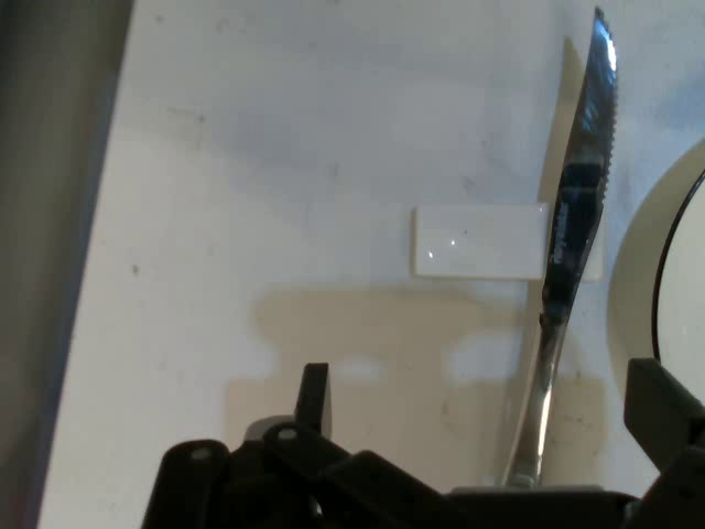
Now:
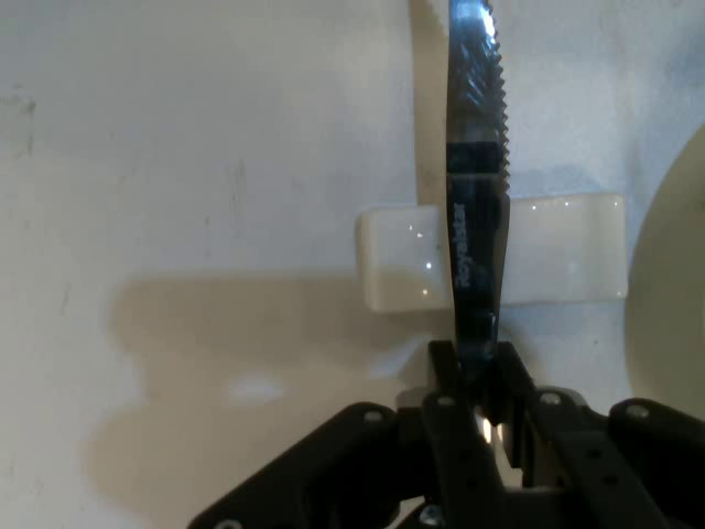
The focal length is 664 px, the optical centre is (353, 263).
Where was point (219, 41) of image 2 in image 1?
[329, 80]
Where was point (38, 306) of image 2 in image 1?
[196, 253]
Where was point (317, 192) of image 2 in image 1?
[387, 189]
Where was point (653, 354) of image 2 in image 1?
[628, 327]
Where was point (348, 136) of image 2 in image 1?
[412, 150]
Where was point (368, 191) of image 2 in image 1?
[423, 190]
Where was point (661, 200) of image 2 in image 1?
[643, 211]
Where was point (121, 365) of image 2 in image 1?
[246, 298]
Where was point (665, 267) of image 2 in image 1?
[642, 262]
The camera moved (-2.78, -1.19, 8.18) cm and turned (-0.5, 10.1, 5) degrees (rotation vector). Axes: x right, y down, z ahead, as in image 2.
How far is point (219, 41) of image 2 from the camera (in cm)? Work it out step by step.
In image 1: (329, 80)
Lens distortion: small
Corrected for the turn = (329, 80) rotated by (0.5, -10.1, -5) degrees = (193, 77)
Shift in y = 77 − 41 = 36 px
Pixels from centre = 77 − 263 = -186 px
Depth = (focal length × move down − pixels from centre × move ahead) ÷ shift = (664 × (-1.19) − (-186) × 8.18) ÷ 36 = (-790.16 − (-1521.48)) ÷ 36 = 731.32 ÷ 36 = 20.3 cm
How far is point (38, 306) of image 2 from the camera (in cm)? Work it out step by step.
In image 1: (196, 253)
Lens distortion: small
Corrected for the turn = (196, 253) rotated by (0.5, -10.1, -5) degrees = (65, 266)
Shift in y = 266 − 306 = -40 px
Pixels from centre = 266 − 263 = 3 px
Depth = (focal length × move down − pixels from centre × move ahead) ÷ shift = (664 × (-1.19) − 3 × 8.18) ÷ (-40) = (-790.16 − 24.54) ÷ (-40) = -814.7 ÷ (-40) = 20.4 cm
